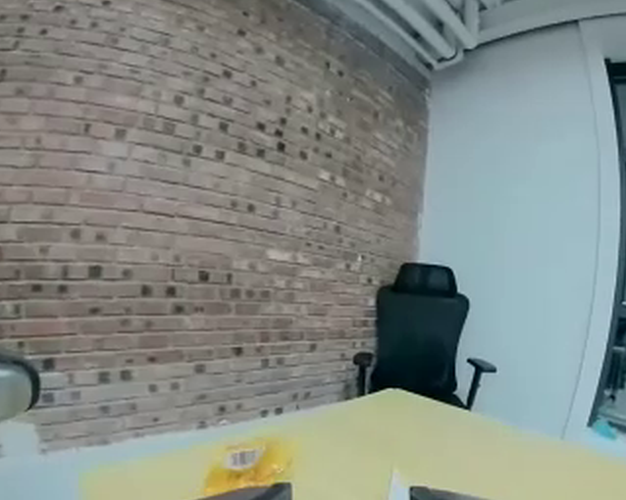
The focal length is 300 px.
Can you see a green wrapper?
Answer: no
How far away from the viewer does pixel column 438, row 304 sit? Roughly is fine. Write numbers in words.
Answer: one hundred fifty-four centimetres
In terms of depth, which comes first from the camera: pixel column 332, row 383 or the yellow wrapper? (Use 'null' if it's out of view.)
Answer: the yellow wrapper
